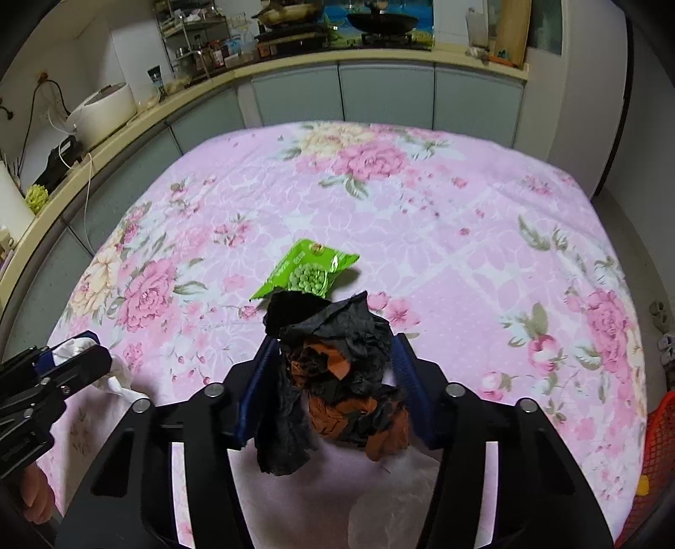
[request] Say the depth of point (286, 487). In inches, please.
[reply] 4.1
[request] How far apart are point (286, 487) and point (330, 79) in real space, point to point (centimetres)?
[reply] 110.4
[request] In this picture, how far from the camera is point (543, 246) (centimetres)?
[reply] 17.5
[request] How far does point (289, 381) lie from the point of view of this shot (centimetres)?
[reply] 10.4
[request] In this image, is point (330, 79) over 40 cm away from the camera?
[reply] yes
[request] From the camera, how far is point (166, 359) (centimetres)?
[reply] 15.9
